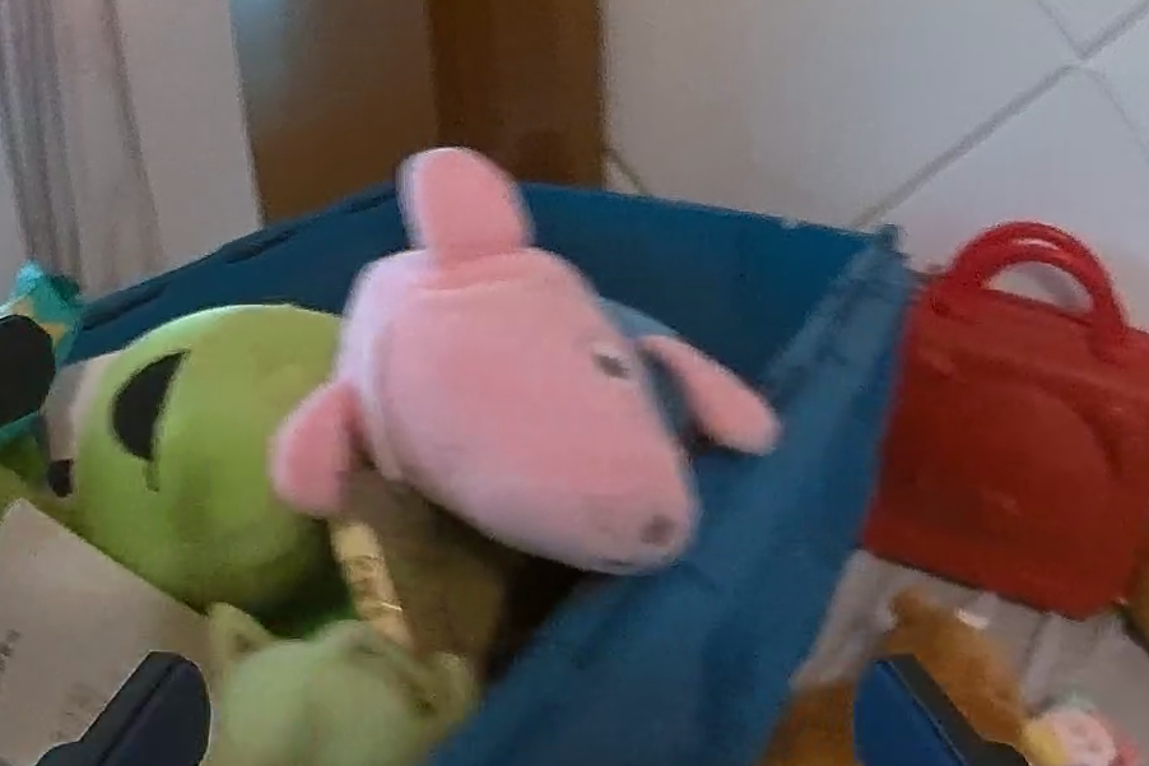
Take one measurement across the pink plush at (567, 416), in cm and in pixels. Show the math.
Actual size ≈ 10.2 cm
Endpoints: (345, 311), (691, 475)
Size in pixels = √((691 − 345)² + (475 − 311)²) = 383 px
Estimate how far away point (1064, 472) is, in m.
0.473
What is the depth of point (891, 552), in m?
0.603
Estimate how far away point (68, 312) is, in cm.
25.5
